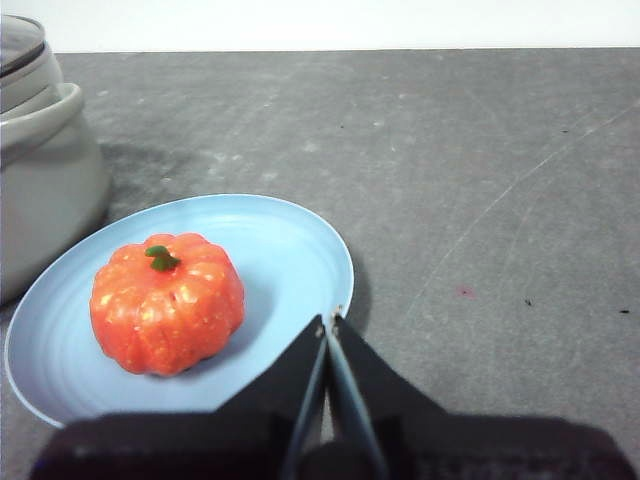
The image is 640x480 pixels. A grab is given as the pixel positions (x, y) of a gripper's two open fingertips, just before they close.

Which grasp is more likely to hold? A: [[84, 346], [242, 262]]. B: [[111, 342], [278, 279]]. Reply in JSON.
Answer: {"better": "A", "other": "finger_hits_object"}

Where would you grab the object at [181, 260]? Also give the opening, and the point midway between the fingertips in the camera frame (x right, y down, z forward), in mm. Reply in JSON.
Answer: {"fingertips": [[79, 333], [245, 265]], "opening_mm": 90, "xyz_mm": [-87, 32, 245]}

